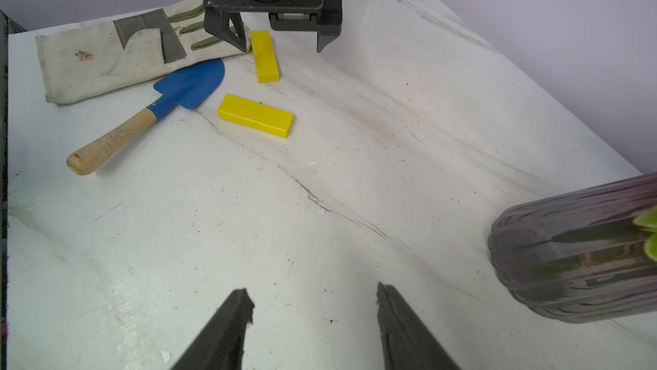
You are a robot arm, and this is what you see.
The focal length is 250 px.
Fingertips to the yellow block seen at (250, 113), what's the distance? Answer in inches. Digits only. 10.2
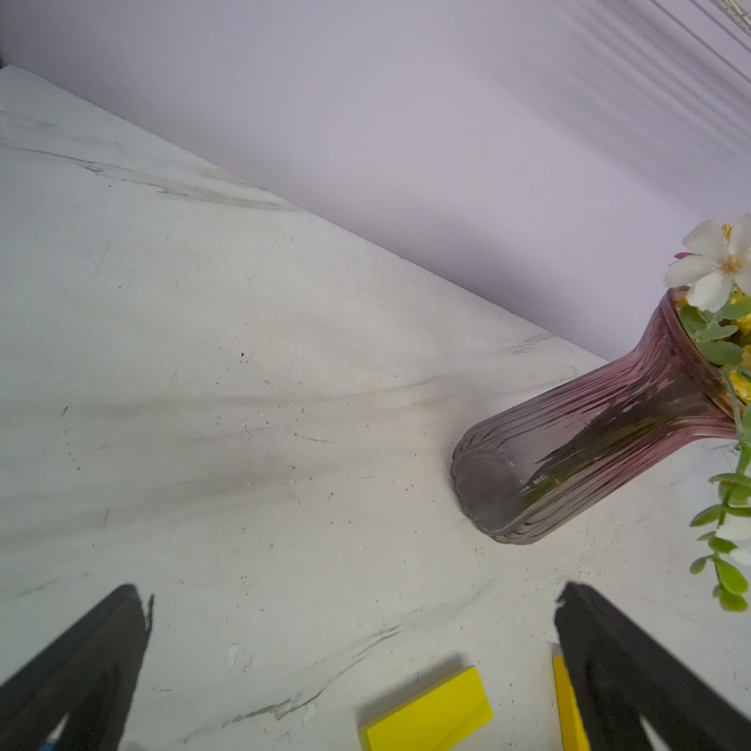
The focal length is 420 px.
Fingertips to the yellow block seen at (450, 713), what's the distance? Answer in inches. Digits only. 10.0
